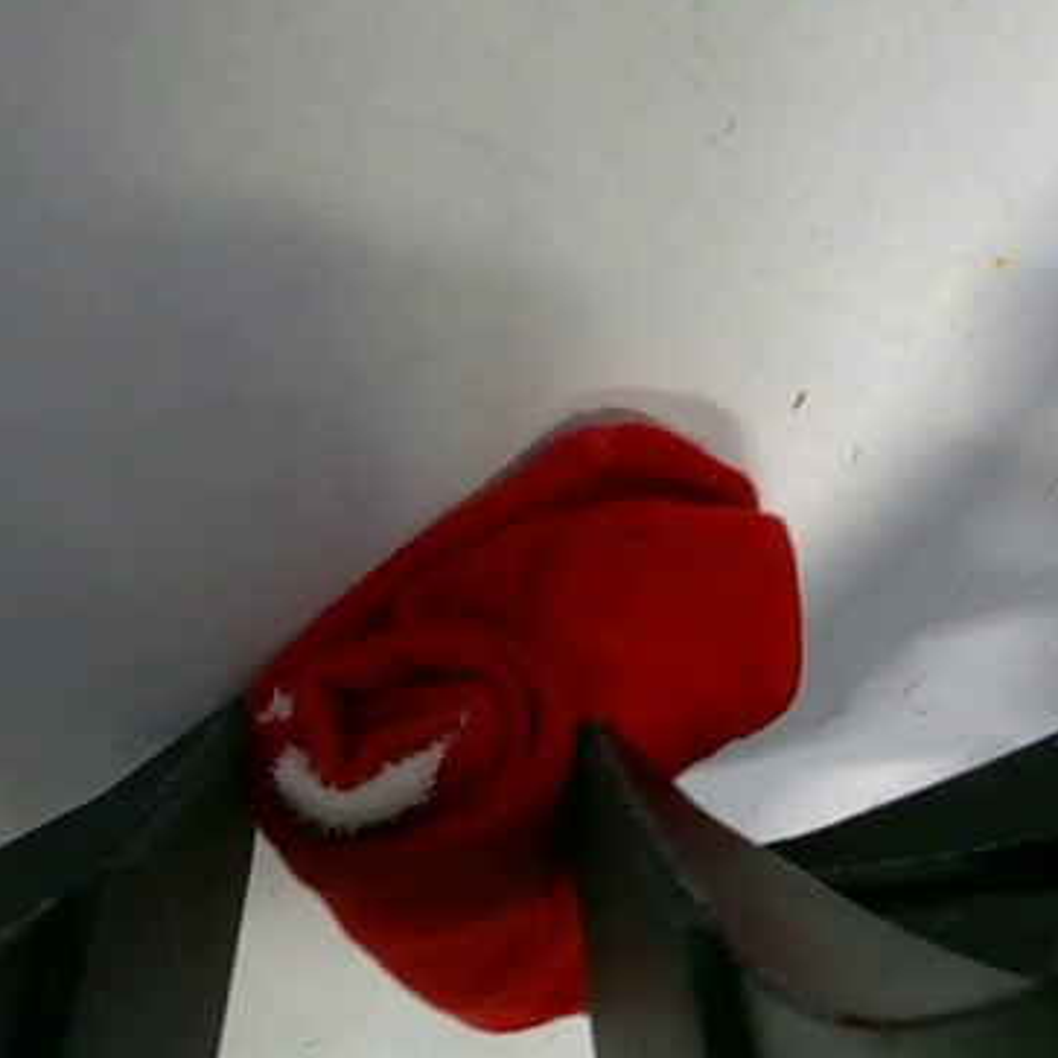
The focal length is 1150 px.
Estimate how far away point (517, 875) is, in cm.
14.9
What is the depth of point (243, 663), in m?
0.143
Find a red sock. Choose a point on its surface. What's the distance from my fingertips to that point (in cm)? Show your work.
Where the fingertips would meet: pixel (410, 738), depth ≈ 14.9 cm
Red sock: pixel (613, 587), depth ≈ 15.5 cm
Ahead = object depth − fingertip depth = 15.5 − 14.9 = 0.6 cm
Right of the fingertips ≈ 2.7 cm
Down from the fingertips ≈ -2.0 cm
Total distance = √(ahead² + right² + down²) = √(0.6² + 2.7² + (-2.0)²) = 3.4 cm
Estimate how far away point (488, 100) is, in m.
0.114
